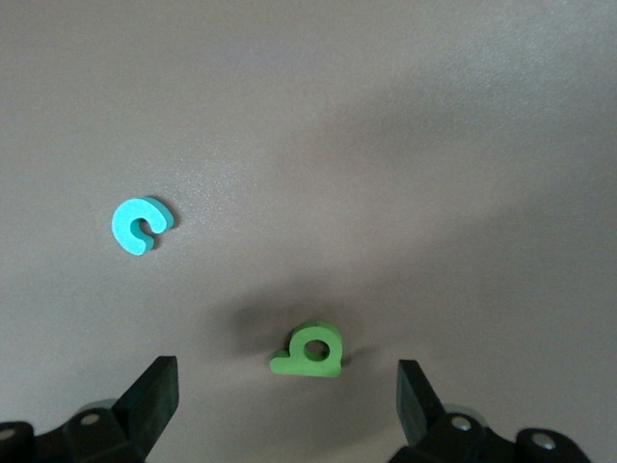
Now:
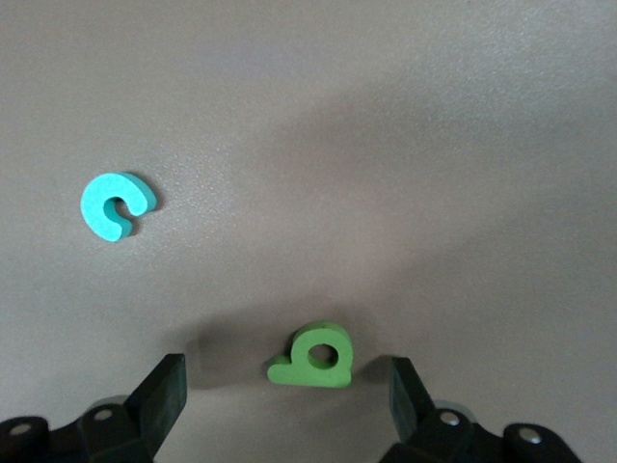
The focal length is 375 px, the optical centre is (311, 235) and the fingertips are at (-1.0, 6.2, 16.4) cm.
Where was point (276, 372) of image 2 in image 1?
[277, 364]
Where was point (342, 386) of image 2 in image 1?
[334, 375]
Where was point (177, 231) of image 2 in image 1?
[192, 244]
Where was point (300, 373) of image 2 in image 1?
[297, 365]
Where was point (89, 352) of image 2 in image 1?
[120, 347]
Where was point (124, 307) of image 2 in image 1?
[149, 309]
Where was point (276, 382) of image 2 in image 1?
[277, 372]
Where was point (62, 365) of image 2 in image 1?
[97, 358]
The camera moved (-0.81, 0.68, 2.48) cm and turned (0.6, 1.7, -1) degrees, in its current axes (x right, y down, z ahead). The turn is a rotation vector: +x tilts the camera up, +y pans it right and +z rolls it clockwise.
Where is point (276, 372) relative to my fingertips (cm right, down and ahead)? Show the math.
In image 1: (277, 364)
Lens distortion: small
Without the rotation = (277, 364) rotated by (-0.6, -1.7, 1) degrees = (263, 368)
Parallax in x = 263 - 276 = -13 px
Pixels from centre = 263 - 311 = -48 px
Depth = (focal length * move right - pixels from centre * move ahead) / parallax = (375 * (-0.81) - (-48) * 2.48) / (-13) = (-303.75 - (-119.04)) / (-13) = -184.71 / (-13) = 14.2 cm
Right of the camera = (x - centre x) * depth / focal length = (276 - 311) * 14.2 / 375 = -1.3 cm
Down from the camera = (y - centre y) * depth / focal length = (372 - 235) * 14.2 / 375 = 5.2 cm
From the fingertips = (right, down, depth) - fingertips = (-1.3, 5.2, 14.2) - (-1.0, 6.2, 16.4) = (-0.3, -1.0, -2.2) cm
Between the fingers? maybe
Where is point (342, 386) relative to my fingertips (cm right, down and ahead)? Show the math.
In image 1: (334, 375)
Lens distortion: small
Without the rotation = (334, 375) rotated by (-0.6, -1.7, 1) degrees = (320, 380)
Parallax in x = 320 - 342 = -22 px
Pixels from centre = 320 - 311 = 9 px
Depth = (focal length * move right - pixels from centre * move ahead) / parallax = (375 * (-0.81) - 9 * 2.48) / (-22) = (-303.75 - 22.32) / (-22) = -326.07 / (-22) = 14.8 cm
Right of the camera = (x - centre x) * depth / focal length = (342 - 311) * 14.8 / 375 = 1.2 cm
Down from the camera = (y - centre y) * depth / focal length = (386 - 235) * 14.8 / 375 = 6.0 cm
From the fingertips = (right, down, depth) - fingertips = (1.2, 6.0, 14.8) - (-1.0, 6.2, 16.4) = (2.2, -0.2, -1.6) cm
Between the fingers? maybe
